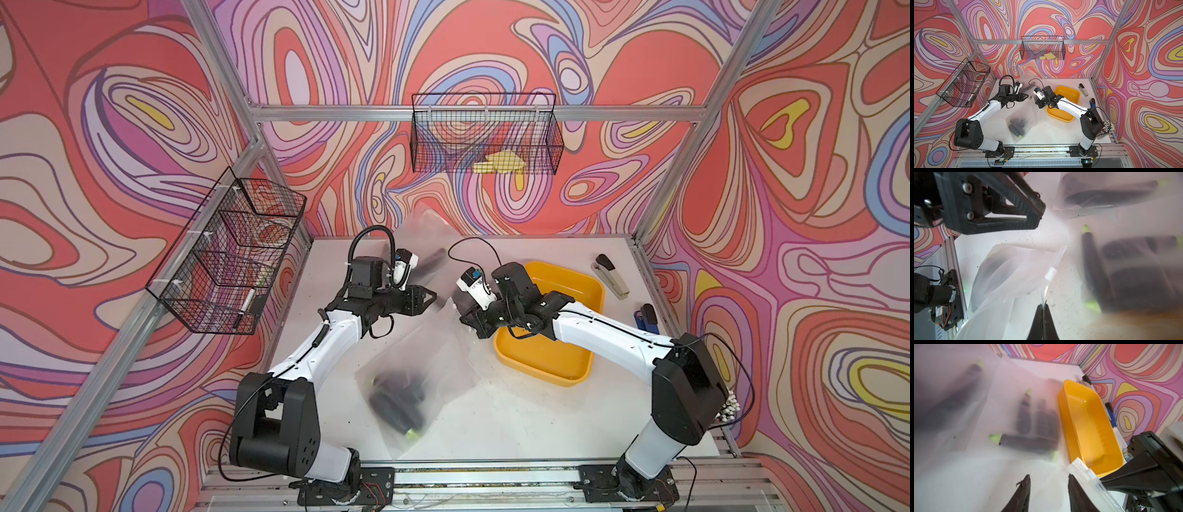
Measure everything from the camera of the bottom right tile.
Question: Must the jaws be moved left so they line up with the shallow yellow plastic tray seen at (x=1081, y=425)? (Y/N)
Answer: N

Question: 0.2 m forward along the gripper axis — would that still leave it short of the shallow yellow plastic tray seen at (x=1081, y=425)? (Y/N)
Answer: Y

